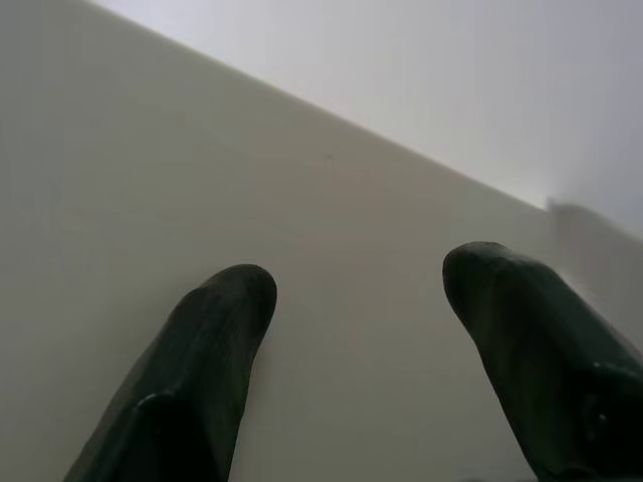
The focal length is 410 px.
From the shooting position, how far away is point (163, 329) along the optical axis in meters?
0.066

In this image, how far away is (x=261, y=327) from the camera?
0.288 ft

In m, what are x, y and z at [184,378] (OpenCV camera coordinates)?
(-0.020, 0.021, 0.058)

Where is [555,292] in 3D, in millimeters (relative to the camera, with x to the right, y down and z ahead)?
(38, 9, 66)

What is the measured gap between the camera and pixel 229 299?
74 mm

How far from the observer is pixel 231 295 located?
0.076m

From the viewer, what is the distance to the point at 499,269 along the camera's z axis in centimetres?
7.9

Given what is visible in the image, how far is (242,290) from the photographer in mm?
80

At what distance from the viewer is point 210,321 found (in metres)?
0.068

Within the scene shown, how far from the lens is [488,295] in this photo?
7.7 centimetres

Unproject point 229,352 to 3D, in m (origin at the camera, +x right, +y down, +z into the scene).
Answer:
(-0.016, 0.020, 0.068)

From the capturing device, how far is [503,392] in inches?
3.05
